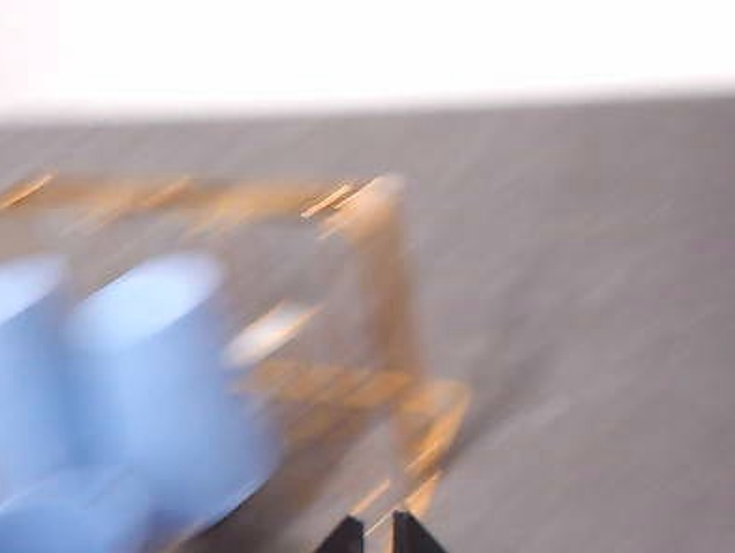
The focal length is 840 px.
Which sits closer to the camera, the point at x=596, y=213 or the point at x=670, y=94, in this frame? the point at x=596, y=213
Could you figure out which of the point at x=444, y=352 and the point at x=254, y=53 is farther away? the point at x=254, y=53
Could you figure out which of the point at x=690, y=239 and the point at x=403, y=458 is farther away? the point at x=690, y=239
